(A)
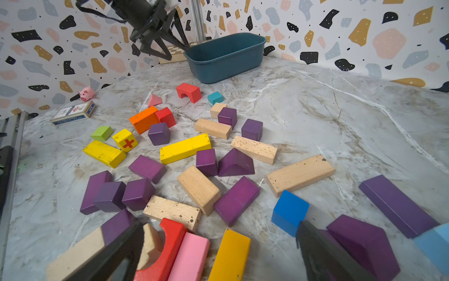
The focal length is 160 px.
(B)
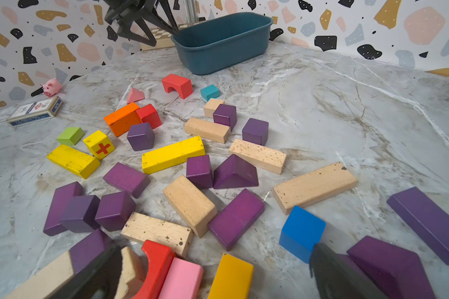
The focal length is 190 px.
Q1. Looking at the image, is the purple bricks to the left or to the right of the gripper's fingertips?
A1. Left

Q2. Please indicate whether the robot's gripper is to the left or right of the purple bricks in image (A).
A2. Right

